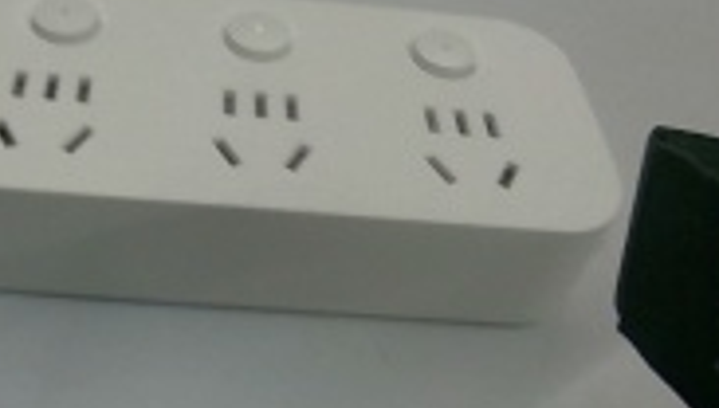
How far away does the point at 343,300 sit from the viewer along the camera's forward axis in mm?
177

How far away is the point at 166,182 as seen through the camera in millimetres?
155

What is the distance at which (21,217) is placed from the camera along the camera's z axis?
150mm

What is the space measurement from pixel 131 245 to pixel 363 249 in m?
0.044

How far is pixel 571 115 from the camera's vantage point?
0.194m

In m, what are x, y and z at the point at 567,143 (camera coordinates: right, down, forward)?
(0.043, -0.013, 0.187)

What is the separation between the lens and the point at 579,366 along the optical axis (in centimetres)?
18.9

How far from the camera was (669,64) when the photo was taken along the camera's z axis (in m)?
0.274

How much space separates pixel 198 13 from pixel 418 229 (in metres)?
0.072

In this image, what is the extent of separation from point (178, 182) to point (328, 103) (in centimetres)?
3.9

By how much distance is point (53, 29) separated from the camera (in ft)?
0.569

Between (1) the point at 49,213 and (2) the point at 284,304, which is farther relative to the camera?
(2) the point at 284,304

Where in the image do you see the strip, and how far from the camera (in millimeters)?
(84, 127), 159 millimeters

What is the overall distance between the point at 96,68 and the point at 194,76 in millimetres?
20

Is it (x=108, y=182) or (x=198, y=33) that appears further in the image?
(x=198, y=33)

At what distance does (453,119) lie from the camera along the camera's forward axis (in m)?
0.185

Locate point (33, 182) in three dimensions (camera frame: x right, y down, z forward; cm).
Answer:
(-5.9, -0.4, 14.8)
